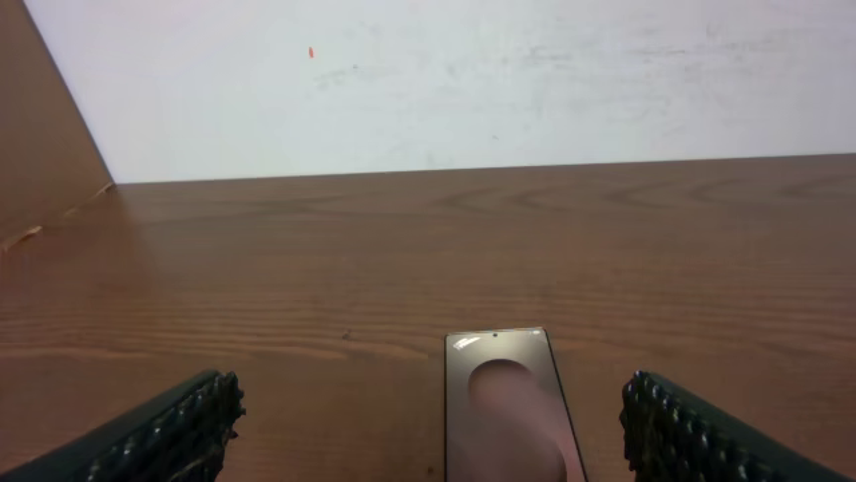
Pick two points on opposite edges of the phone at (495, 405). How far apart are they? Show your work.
Actual size ≈ 7.6 cm
Edges: (446, 405), (565, 405)
Size in pixels = 565 − 446 = 119 px
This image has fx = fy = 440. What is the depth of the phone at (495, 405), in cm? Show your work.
Distance = focal length × actual size / size in pixels = 440 × 7.6 / 119 = 28.1 cm
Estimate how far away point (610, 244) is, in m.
0.423
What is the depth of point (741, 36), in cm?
51.1
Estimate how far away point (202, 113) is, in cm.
59.2
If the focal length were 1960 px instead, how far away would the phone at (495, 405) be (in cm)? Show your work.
Distance = focal length × actual size / size in pixels = 1960 × 7.6 / 119 = 125.2 cm
